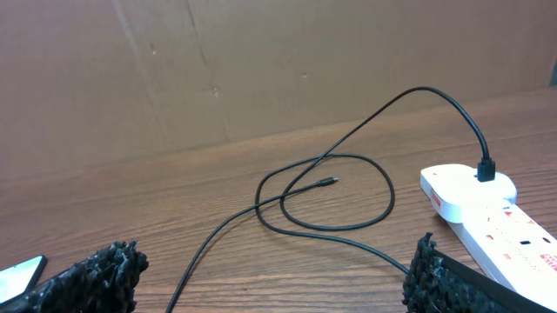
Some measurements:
### Tell me the distance from the viewpoint to the point at x=324, y=280.
Options: 28.1 centimetres | 42.0 centimetres
28.1 centimetres

### Tell me the distance from the viewpoint to the point at x=419, y=223.
Options: 19.0 centimetres | 31.9 centimetres | 53.5 centimetres | 89.6 centimetres
31.9 centimetres

### Tell me the distance from the viewpoint to the point at x=155, y=110.
Options: 113.2 centimetres | 204.0 centimetres | 367.4 centimetres | 62.9 centimetres
62.9 centimetres

### Tell me the distance from the viewpoint to the point at x=426, y=142.
Options: 73.8 centimetres | 46.6 centimetres
46.6 centimetres

### Tell me the distance from the viewpoint to the point at x=34, y=250.
Options: 43.4 centimetres | 24.6 centimetres
43.4 centimetres

### Tell me the distance from the viewpoint to the point at x=465, y=33.
Options: 34.7 centimetres | 51.9 centimetres
51.9 centimetres

